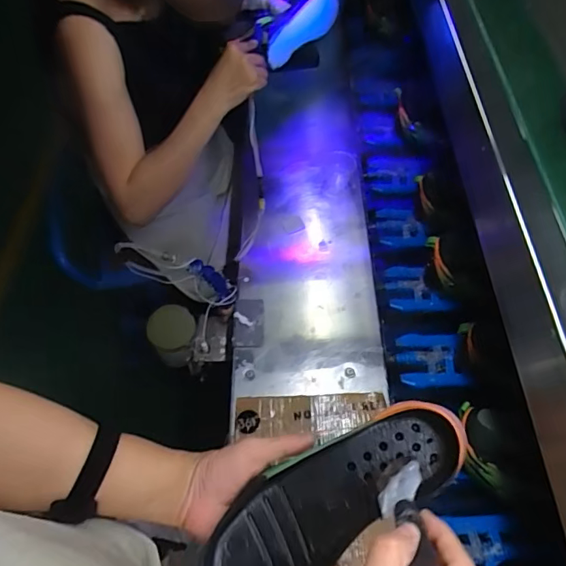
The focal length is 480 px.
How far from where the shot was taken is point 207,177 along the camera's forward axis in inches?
42.28

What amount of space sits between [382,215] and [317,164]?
16.9 cm

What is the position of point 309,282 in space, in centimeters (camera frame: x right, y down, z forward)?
(4.9, -0.2, 85.2)

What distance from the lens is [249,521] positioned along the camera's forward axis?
42.9cm

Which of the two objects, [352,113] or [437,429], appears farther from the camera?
[352,113]

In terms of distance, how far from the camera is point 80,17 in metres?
0.701

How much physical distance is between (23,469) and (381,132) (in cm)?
95.5

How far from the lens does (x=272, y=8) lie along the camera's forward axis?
0.889 meters

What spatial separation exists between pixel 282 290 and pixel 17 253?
0.864 m

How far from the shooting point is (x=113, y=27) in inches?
28.93

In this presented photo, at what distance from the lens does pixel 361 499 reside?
418 mm

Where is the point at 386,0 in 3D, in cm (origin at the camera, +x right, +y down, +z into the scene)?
(26.6, -72.3, 119.3)

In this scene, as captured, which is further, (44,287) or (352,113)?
(44,287)

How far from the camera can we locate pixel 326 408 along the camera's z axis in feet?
2.352

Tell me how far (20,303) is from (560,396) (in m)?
1.354

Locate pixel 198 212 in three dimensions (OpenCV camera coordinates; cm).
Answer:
(-18.1, -15.5, 106.2)

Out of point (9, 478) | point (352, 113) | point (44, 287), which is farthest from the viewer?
point (44, 287)

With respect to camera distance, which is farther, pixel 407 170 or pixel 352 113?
pixel 352 113

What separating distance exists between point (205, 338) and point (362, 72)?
877mm

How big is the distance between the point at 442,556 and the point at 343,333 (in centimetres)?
50.3

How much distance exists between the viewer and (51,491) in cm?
42.6

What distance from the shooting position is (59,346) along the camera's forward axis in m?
1.496

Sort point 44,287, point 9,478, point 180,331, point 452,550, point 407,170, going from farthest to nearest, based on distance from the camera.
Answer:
point 44,287 > point 407,170 > point 180,331 > point 9,478 > point 452,550
